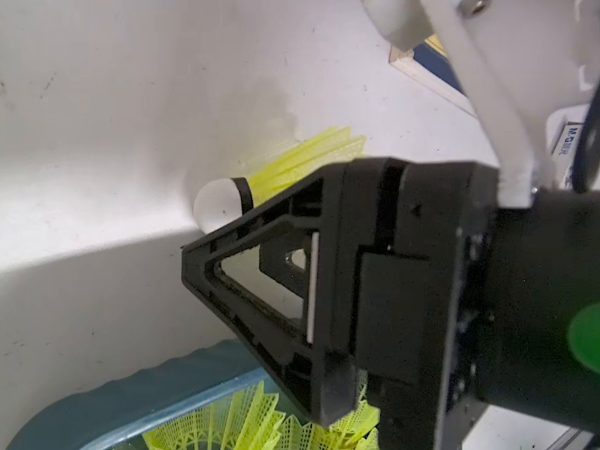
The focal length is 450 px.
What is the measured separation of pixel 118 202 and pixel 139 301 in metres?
0.043

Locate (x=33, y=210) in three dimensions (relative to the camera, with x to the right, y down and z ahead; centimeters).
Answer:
(-10.5, -0.6, 16.1)

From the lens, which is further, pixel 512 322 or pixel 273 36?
pixel 273 36

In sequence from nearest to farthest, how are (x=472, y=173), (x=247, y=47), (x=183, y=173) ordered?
(x=472, y=173), (x=183, y=173), (x=247, y=47)

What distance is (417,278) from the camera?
0.112m

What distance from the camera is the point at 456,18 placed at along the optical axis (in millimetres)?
134

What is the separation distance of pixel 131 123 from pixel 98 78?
0.070 feet

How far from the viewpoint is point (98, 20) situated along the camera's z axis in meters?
0.179

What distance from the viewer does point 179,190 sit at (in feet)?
0.683

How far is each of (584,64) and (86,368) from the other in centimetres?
19.1

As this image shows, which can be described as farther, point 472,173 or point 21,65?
point 21,65

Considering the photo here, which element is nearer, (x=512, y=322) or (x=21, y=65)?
(x=512, y=322)

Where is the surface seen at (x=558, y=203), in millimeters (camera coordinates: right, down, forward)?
(60, -4, 129)

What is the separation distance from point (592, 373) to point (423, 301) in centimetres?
3.9

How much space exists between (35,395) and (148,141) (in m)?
0.114

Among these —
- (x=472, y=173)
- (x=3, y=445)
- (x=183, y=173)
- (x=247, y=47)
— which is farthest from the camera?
(x=247, y=47)

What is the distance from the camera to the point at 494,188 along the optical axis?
4.94 inches

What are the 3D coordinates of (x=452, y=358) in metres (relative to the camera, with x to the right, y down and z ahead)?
(0.033, 0.029, 0.112)

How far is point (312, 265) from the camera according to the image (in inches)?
5.10

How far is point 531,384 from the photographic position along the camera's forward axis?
0.399ft

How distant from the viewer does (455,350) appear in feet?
0.373

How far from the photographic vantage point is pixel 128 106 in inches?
7.44

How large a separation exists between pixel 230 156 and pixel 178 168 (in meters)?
0.031
